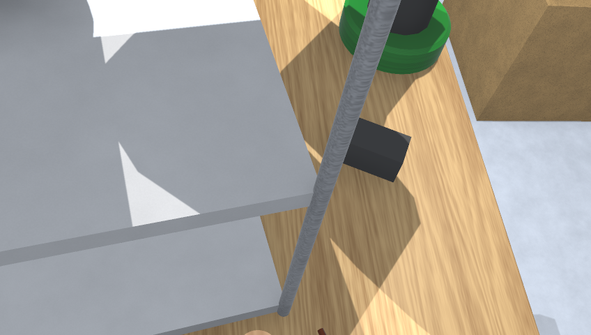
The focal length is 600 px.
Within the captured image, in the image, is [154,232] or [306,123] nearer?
[154,232]

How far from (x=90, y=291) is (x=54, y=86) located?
169mm

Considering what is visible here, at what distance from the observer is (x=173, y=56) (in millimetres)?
348

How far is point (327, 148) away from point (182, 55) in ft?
0.40

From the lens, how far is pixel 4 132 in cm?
30.5

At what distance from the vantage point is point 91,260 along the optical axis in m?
0.44

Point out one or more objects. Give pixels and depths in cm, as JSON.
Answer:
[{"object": "block", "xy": [377, 150], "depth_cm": 51.2}]

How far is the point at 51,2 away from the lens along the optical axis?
359mm

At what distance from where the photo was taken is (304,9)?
644 mm

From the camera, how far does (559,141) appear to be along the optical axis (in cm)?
175.4

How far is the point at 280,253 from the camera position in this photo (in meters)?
0.48

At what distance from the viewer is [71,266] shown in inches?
17.21

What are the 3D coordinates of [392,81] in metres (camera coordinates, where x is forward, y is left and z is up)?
(0.603, -0.098, 0.087)

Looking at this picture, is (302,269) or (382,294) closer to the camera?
(302,269)

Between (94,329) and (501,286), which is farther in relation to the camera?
(501,286)

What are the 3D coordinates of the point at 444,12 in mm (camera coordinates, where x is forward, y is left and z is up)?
(618, -154, 160)

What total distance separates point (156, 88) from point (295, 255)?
0.13 metres

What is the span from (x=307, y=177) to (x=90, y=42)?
0.494 ft
